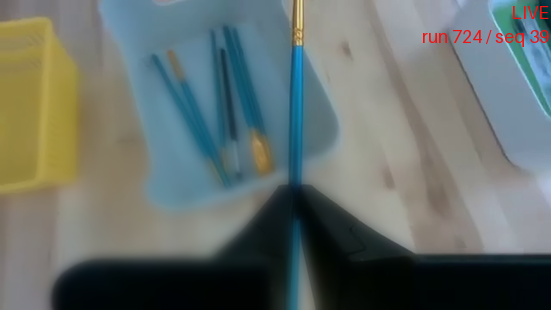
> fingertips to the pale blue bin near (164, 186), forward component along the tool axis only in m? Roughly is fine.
0.12 meters
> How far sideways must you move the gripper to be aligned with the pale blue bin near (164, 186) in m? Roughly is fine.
0.11 meters left
